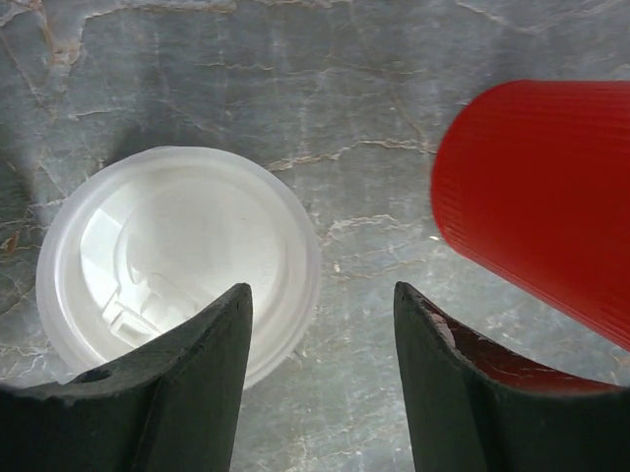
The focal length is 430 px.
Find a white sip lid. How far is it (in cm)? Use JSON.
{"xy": [182, 225], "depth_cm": 17.8}
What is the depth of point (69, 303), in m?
0.162
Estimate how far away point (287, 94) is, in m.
0.193
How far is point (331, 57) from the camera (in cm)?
19.3
